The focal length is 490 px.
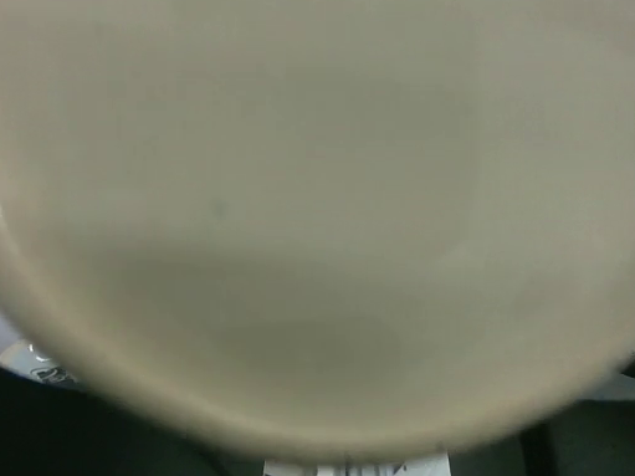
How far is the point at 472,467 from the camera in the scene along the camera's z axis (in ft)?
0.303

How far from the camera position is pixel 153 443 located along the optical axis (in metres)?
0.059

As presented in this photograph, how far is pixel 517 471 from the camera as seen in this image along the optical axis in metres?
0.066

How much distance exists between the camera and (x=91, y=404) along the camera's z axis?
0.047 m

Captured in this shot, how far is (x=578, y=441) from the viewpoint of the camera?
0.049 meters

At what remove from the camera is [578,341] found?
46 mm

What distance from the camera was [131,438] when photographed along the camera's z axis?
0.179ft

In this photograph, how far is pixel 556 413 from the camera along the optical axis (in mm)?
51

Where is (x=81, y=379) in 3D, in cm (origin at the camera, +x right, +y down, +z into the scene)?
(-2.0, 1.2, 4.4)

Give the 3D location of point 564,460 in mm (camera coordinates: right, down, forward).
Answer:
(28, 26, 54)

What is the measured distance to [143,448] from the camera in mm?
57
